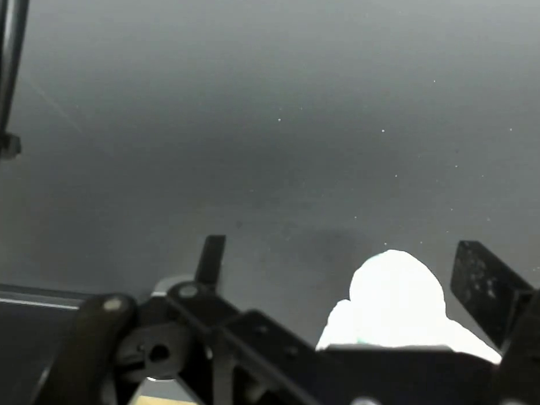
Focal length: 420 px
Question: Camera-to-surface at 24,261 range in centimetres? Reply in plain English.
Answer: The range from the camera to the surface at 24,261 is 57.9cm.

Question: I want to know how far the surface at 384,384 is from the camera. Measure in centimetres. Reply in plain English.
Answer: The estimated depth of the surface at 384,384 from the camera is 8.4cm.

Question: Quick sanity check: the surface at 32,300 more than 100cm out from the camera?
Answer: No.

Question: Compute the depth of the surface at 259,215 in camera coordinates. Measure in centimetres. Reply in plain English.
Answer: From the viewpoint of this photo, the surface at 259,215 is 54.1cm away.

